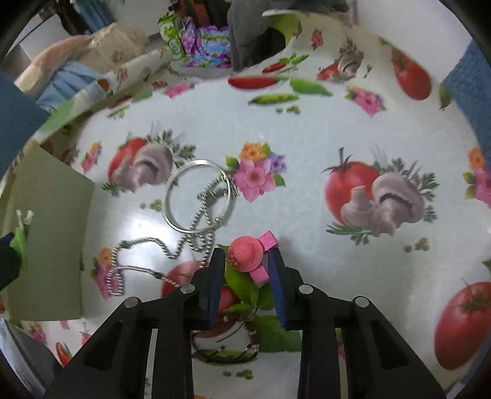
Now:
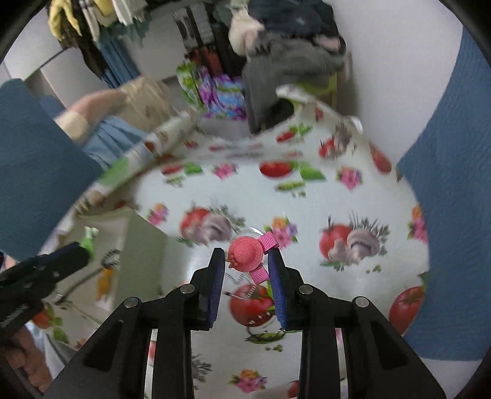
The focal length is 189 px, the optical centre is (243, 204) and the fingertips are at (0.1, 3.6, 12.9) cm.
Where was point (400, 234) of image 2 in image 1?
[454, 189]
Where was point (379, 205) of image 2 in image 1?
[416, 141]
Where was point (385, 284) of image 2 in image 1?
[434, 273]
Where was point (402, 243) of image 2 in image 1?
[458, 205]
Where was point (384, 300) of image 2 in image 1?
[431, 301]
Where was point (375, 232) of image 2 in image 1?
[415, 182]
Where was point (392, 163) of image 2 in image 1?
[434, 79]
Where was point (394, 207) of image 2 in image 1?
[441, 147]
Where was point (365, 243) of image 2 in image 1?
[402, 198]
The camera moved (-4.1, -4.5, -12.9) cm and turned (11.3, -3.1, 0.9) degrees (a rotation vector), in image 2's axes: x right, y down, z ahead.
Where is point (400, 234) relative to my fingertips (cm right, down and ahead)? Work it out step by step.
In image 1: (454, 189)
Lens distortion: too large to triangulate
Estimated depth ≈ 20.4 cm
Right of the camera ≈ 23.1 cm
Down from the camera ≈ 4.3 cm
Offset = (right, down, depth) − fingertips = (23.1, 4.3, 20.4) − (0.1, 3.6, 12.9) = (23.0, 0.7, 7.5) cm
Between the fingers? no
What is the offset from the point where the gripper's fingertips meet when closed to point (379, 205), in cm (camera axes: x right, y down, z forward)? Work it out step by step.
In image 1: (416, 141)
Lens distortion: too large to triangulate
Estimated depth ≈ 25.6 cm
Right of the camera ≈ 22.6 cm
Down from the camera ≈ 0.1 cm
Offset = (right, down, depth) − fingertips = (22.6, 0.1, 25.6) − (0.1, 3.6, 12.9) = (22.5, -3.5, 12.7) cm
Between the fingers? no
